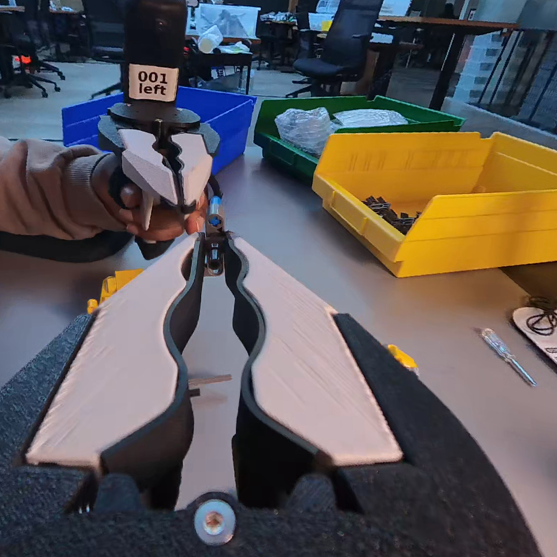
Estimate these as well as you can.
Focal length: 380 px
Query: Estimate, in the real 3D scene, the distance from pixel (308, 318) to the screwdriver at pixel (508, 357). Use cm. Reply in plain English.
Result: It comes to 31.9 cm.
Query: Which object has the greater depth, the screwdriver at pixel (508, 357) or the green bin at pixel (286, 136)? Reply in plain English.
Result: the green bin
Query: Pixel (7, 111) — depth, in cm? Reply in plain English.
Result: Roughly 326.1 cm from the viewpoint.
